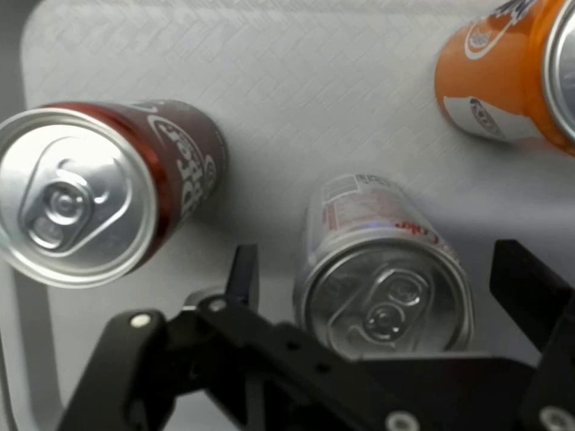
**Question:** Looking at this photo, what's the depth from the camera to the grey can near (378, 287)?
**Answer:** It's 13.3 centimetres away.

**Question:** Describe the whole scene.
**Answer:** Three drink cans rest on a pale, textured tray: a dark red one on the left, a silver one near the bottom centre and an orange one at the top right. Black gripper parts reach in from the bottom and right edges, with the silver can between the jaws.

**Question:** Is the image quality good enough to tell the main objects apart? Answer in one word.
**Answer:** Yes

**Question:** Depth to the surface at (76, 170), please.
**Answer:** The surface at (76, 170) sits about 12.6 centimetres away.

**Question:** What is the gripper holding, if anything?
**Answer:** Nothing is clearly gripped yet

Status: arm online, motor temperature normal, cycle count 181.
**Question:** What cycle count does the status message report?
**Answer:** The reported cycle count is 181.

